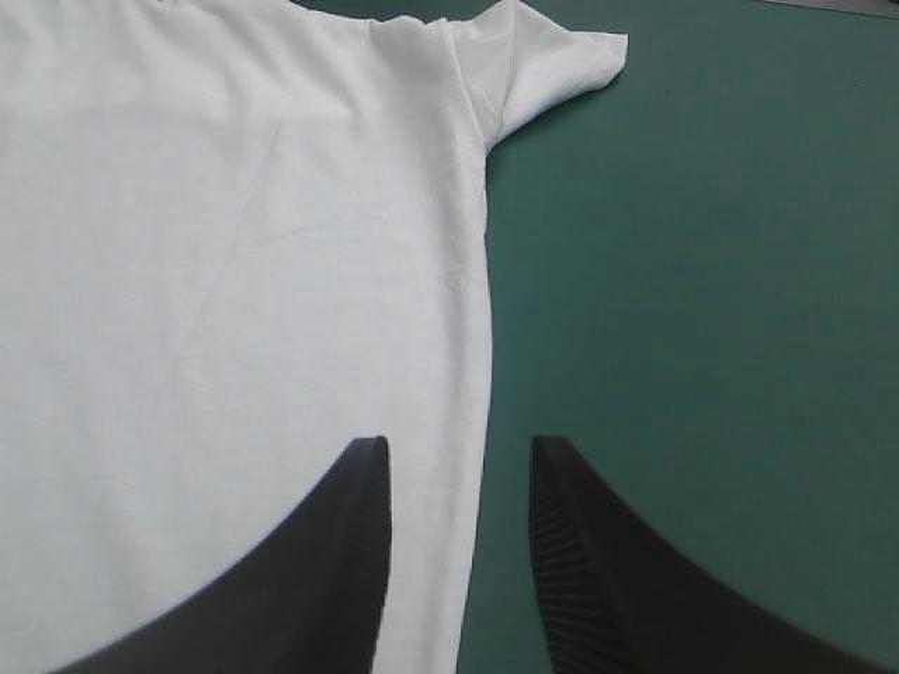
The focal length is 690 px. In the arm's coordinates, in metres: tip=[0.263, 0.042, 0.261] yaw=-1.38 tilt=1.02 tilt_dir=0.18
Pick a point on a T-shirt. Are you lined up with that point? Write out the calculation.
T-shirt: pixel (239, 254)
Going straight down, the gripper lands: below the picture
Gap right in the picture ≈ -0.118 m
Gap up in the picture ≈ 0.214 m
Picture right, in the arm's axes = (cos(yaw), sin(yaw)) = (cos(-1.38), sin(-1.38)) = (0.190, -0.982)
Picture up, in the arm's axes = (-sin(yaw), cos(yaw)) = (0.982, 0.190)
Move = gap right × picture right + gap up × picture up = -0.118 × (0.190, -0.982) + 0.214 × (0.982, 0.190) = (0.188, 0.157) m
Target = tip + move = (0.263, 0.042) + (0.188, 0.157) = (0.451, 0.199) m
Length of the move = √(0.188² + 0.157²) = 0.245 m
Lined up (within 0.02 m)? 0.245 ≥ 0.02, so no
